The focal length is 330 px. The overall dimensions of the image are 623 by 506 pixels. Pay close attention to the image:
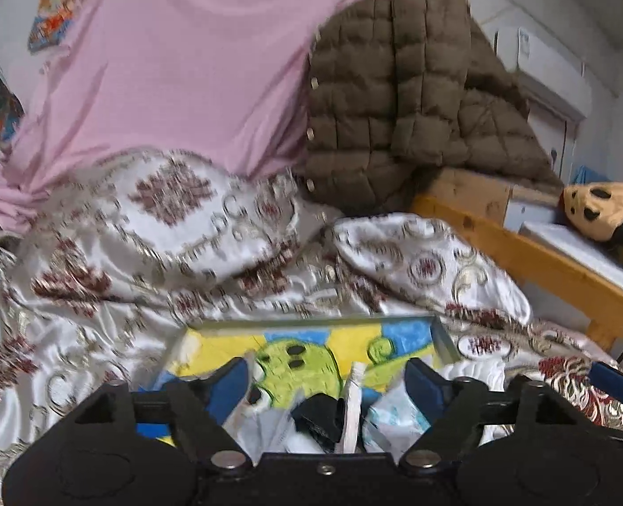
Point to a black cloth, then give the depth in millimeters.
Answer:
(317, 417), 267 millimeters

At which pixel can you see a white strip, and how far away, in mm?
(352,399), 259 mm

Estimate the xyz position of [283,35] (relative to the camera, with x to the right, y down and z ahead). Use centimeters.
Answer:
(-10.4, -74.5, 95.3)

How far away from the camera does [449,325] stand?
1.397ft

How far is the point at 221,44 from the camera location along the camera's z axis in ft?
2.96

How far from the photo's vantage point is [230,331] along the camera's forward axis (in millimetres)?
469

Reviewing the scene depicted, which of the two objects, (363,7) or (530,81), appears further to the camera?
(530,81)

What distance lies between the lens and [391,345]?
422mm

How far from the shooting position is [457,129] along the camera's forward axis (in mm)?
705

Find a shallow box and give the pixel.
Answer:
(314,324)

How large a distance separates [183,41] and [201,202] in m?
0.65

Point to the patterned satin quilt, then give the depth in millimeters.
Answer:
(100,262), 491 millimeters

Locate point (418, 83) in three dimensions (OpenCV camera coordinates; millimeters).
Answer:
(226, -376, 632)

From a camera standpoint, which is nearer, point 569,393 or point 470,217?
point 569,393

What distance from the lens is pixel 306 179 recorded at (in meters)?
0.88

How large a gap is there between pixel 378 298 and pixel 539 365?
0.981 feet

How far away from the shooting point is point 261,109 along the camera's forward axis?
1018mm

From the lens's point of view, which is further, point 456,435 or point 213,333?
point 213,333

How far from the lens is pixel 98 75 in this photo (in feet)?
2.51

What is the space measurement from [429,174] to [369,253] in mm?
243

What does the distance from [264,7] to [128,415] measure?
121.7 cm
